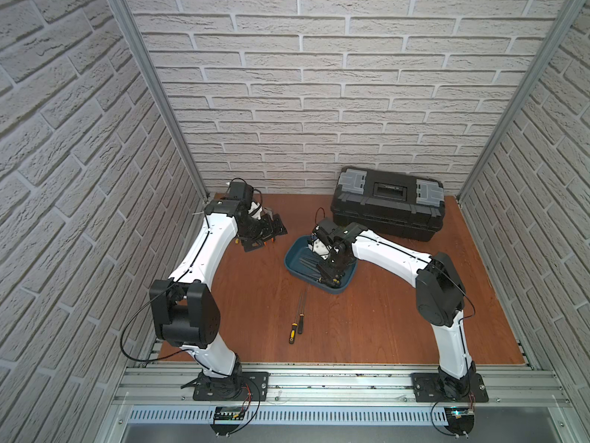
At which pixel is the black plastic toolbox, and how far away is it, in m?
(394, 205), 0.972 m
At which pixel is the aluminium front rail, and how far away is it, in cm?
(312, 395), 74.5 cm
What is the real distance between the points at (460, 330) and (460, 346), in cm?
4.7
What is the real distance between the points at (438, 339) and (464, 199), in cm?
84.2
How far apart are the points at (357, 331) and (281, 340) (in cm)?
24.3
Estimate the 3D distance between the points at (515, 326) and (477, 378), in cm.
28.1
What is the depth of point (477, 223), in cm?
116.0
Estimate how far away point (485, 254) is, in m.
1.100
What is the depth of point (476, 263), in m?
1.020
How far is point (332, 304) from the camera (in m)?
0.912
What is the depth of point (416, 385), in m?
0.749
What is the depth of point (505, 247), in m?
0.989
